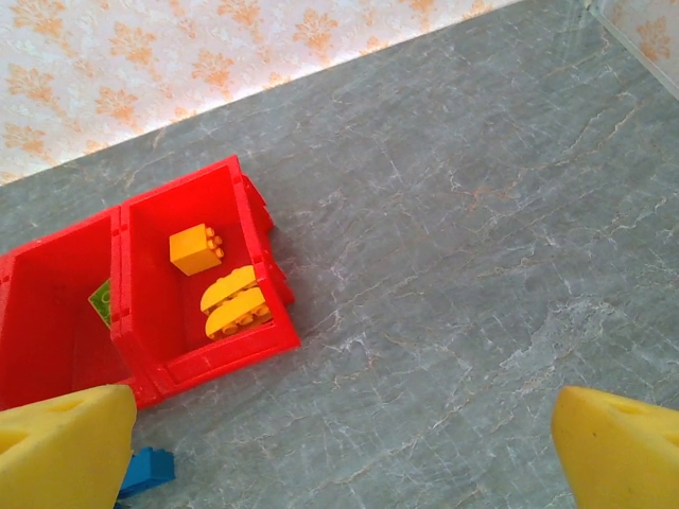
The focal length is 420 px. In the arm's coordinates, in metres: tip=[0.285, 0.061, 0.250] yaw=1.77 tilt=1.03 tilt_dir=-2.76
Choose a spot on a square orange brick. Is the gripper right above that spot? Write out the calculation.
Square orange brick: at (196, 249)
Going straight down, the gripper lands at: (438, 471)
Gap right in the picture ≈ -0.203 m
Gap up in the picture ≈ 0.189 m
Picture right, in the arm's axes = (cos(yaw), sin(yaw)) = (cos(1.77), sin(1.77)) = (-0.198, 0.980)
Picture up, in the arm's axes = (-sin(yaw), cos(yaw)) = (-0.980, -0.198)
Move = gap right * picture right + gap up * picture up = -0.203 * (-0.198, 0.980) + 0.189 * (-0.980, -0.198) = (-0.145, -0.236) m
Target = tip + move = (0.285, 0.061) + (-0.145, -0.236) = (0.140, -0.175) m
Distance to move = sqrt((-0.145)^2 + (-0.236)^2) = 0.277 m
Lined up (within 0.02 m)? 0.277 >= 0.02, so no
